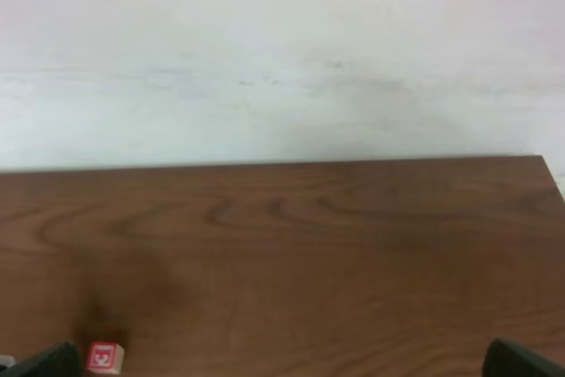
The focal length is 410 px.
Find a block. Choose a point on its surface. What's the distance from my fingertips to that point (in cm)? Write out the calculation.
Where the fingertips would meet: pixel (275, 373), depth ≈ 9.5 cm
Block: pixel (106, 355), depth ≈ 47.5 cm
Forward = object depth - fingertip depth = 47.5 - 9.5 = 38.0 cm
Right of the fingertips ≈ -19.6 cm
Down from the fingertips ≈ 12.0 cm
Total distance = √(forward² + right² + down²) = √(38.0² + (-19.6)² + 12.0²) = 44.4 cm
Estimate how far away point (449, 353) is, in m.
0.521
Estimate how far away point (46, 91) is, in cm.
55.1
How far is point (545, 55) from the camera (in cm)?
54.7
